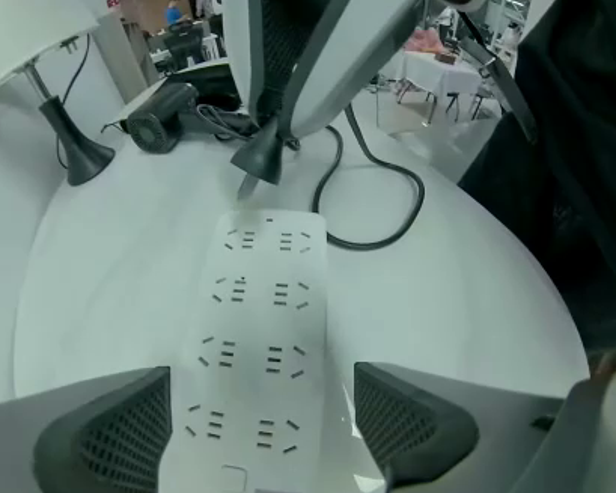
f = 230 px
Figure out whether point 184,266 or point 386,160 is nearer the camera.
Point 184,266.
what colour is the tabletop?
white
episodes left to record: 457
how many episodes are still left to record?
there are 457 episodes left to record.
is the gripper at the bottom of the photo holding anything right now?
no, nothing between its jaws
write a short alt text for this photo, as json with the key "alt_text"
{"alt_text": "wrist camera view of a white power strip on a white table, with a lamp, a hair dryer and a black cable nearby"}
